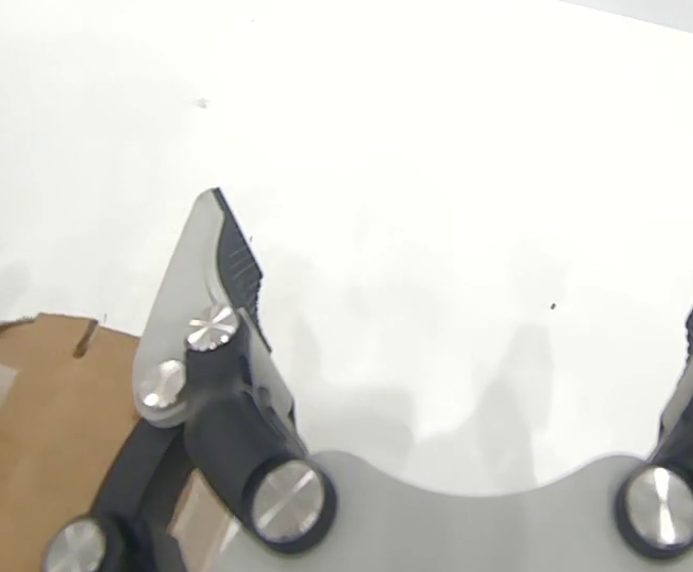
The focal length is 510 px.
Q: How far does the spot at pixel 662,10 lie from the point of view of this shot? [mm] Roughly is fine. Tell me briefly.
A: Depth: 1189 mm.
Q: How far away from the viewer does the spot at pixel 14,219 sit? [mm] Roughly is fine. Tell me briefly.
A: Somewhere near 319 mm.
Q: Ranking the spot at pixel 634,358 and the spot at pixel 417,144 by distance from the camera, which comes out farther? Tell me briefly.
A: My answer is the spot at pixel 417,144.
